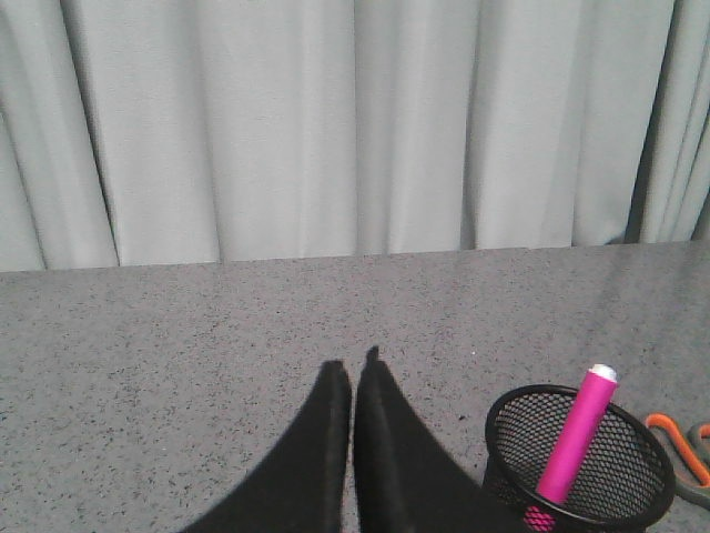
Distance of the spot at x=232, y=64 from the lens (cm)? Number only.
55.9
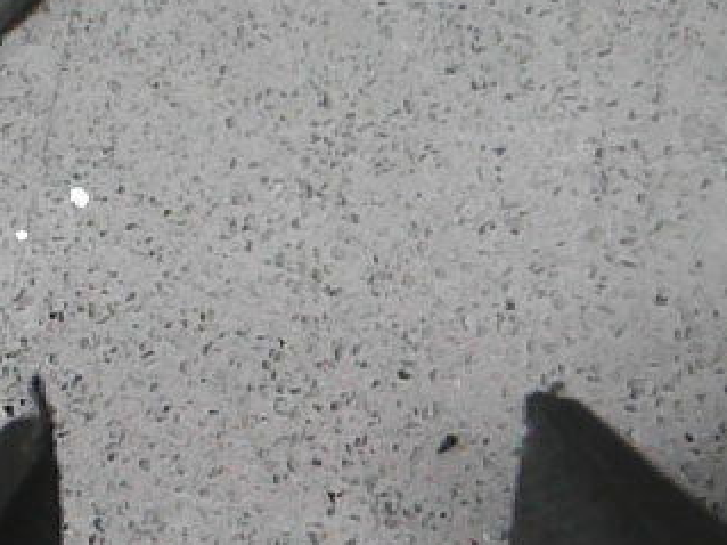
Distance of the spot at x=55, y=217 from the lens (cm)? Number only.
28.3
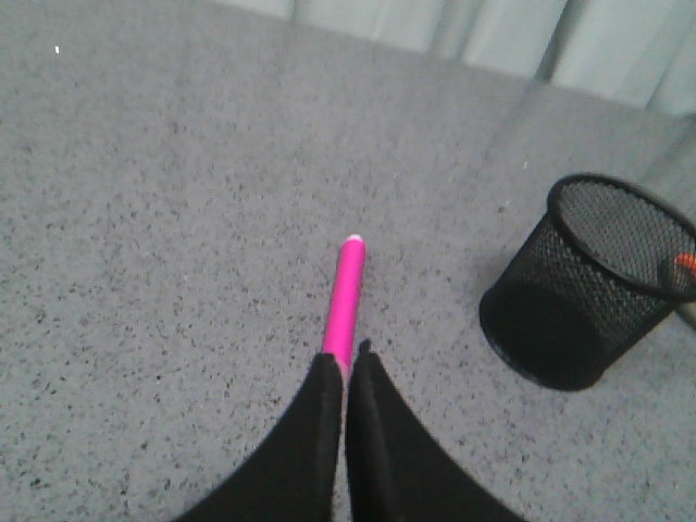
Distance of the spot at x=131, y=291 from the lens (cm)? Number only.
28.4
